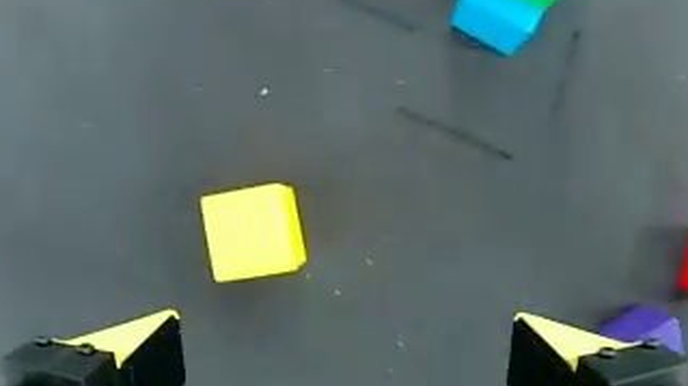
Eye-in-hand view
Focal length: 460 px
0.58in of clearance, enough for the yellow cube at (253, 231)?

No.

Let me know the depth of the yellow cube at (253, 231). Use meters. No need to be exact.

~0.15m.

